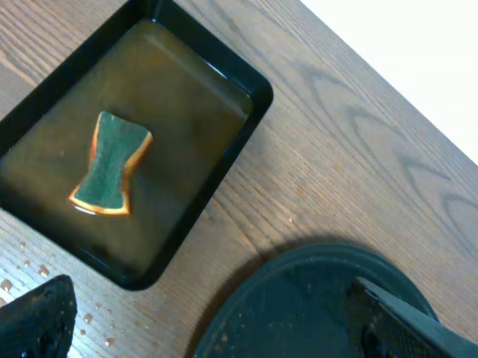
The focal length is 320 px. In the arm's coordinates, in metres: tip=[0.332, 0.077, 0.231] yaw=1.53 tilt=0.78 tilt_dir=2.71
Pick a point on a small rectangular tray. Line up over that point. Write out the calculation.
Small rectangular tray: at (221, 60)
Spot straight below the gripper: (121, 270)
Error right in the picture ~ 0.092 m
Error up in the picture ~ 0.236 m
Picture right, in the arm's axes = (cos(yaw), sin(yaw)) = (cos(1.53), sin(1.53)) = (0.041, 0.999)
Picture up, in the arm's axes = (-sin(yaw), cos(yaw)) = (-0.999, 0.041)
Move = error right * picture right + error up * picture up = 0.092 * (0.041, 0.999) + 0.236 * (-0.999, 0.041) = (-0.232, 0.102) m
New position = tip + move = (0.332, 0.077) + (-0.232, 0.102) = (0.100, 0.179) m
Distance to move = sqrt((-0.232)**2 + 0.102**2) = 0.253 m
Lined up already (within 0.02 m)? 0.253 >= 0.02, so no
